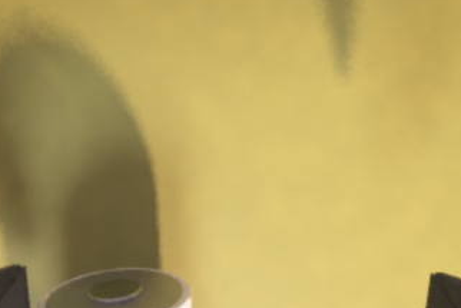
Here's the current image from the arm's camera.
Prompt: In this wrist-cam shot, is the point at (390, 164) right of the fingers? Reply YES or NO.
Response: YES

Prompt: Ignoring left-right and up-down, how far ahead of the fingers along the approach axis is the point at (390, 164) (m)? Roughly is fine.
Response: roughly 0.04 meters

